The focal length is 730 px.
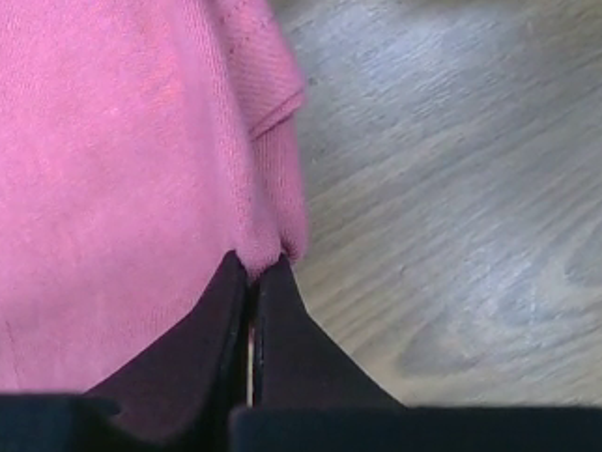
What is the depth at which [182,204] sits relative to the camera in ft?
0.605

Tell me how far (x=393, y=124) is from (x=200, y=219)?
55 mm

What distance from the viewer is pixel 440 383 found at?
195 millimetres

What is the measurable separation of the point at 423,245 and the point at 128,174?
0.256ft

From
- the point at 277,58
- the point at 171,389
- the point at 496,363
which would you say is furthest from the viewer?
the point at 496,363

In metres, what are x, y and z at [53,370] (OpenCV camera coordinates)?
(-0.065, 0.038, 0.192)

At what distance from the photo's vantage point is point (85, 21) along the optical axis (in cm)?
17.8

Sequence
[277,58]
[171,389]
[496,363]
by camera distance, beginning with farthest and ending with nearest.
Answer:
[496,363], [277,58], [171,389]

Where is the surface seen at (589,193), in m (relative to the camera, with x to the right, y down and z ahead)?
(0.075, -0.009, 0.191)

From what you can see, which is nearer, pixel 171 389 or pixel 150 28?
pixel 171 389

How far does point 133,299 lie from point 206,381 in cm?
11.0

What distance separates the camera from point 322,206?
0.624 ft

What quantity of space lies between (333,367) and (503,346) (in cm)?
11.7

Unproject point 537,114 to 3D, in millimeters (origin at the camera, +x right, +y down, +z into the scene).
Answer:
(61, -29, 188)

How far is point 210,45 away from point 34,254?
71 millimetres

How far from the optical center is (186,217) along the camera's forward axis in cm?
18.5

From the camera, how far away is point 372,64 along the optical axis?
0.611 ft

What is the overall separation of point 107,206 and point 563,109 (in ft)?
0.393

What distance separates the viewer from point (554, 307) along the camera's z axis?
7.62 inches

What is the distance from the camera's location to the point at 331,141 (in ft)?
0.618

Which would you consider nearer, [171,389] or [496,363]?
[171,389]

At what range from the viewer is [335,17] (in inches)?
7.28
